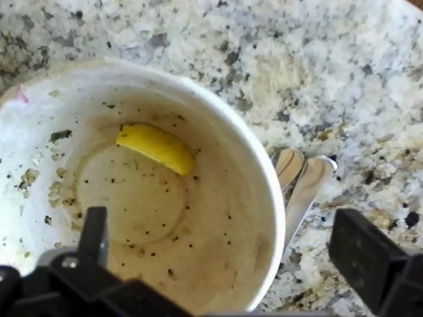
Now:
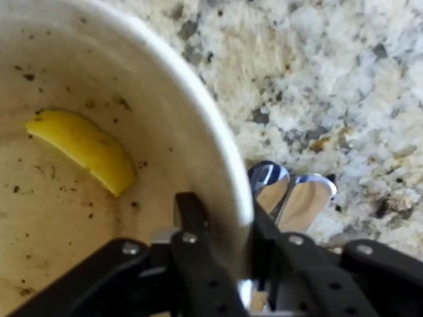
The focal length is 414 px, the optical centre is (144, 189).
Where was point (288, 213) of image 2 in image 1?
[303, 184]
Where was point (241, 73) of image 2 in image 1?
[269, 87]
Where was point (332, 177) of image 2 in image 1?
[334, 157]
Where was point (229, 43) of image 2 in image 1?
[261, 66]
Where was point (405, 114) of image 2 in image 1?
[385, 112]
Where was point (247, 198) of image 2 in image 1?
[276, 177]
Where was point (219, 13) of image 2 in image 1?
[254, 46]
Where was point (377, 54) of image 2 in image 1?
[365, 72]
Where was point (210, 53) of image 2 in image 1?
[247, 74]
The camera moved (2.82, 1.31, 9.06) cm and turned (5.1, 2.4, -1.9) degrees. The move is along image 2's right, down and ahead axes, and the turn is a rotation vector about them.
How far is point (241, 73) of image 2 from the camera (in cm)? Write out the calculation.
Match in image 1: (269, 87)
Lens distortion: small
Corrected for the turn = (269, 87) rotated by (-5.1, -2.4, 1.9) degrees = (251, 130)
Parallax in y = 130 - 73 = 57 px
Pixels from centre = 130 - 189 = -59 px
Depth = (focal length · move down - pixels from centre · move ahead) / parallax = (414 · 1.31 - (-59) · 9.06) / 57 = (542.34 - (-534.54)) / 57 = 1076.88 / 57 = 18.9 cm
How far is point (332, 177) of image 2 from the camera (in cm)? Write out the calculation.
Match in image 1: (334, 157)
Lens distortion: small
Corrected for the turn = (334, 157) rotated by (-5.1, -2.4, 1.9) degrees = (313, 200)
Parallax in y = 200 - 177 = 23 px
Pixels from centre = 200 - 189 = 11 px
Depth = (focal length · move down - pixels from centre · move ahead) / parallax = (414 · 1.31 - 11 · 9.06) / 23 = (542.34 - 99.66) / 23 = 442.68 / 23 = 19.2 cm
